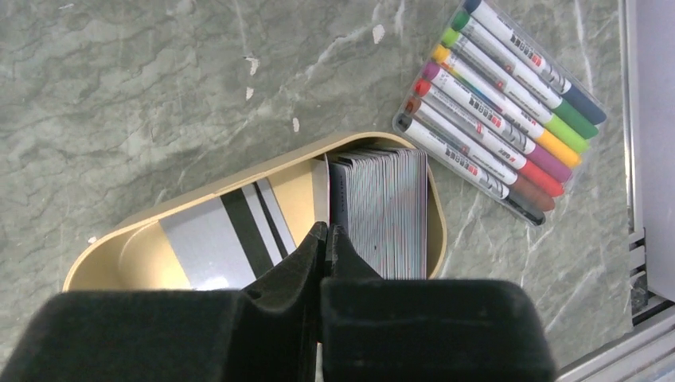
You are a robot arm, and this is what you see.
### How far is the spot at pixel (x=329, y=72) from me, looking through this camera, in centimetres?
Roughly 20.7 cm.

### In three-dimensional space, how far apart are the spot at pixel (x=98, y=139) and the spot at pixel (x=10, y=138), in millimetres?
Roughly 37 mm.

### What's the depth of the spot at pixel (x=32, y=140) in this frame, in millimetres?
Roughly 172 mm.

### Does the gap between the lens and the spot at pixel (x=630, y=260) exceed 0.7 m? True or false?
False.

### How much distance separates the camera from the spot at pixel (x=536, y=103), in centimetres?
Roughly 23.6 cm.

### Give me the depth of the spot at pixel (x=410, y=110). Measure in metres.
Roughly 0.213 m.

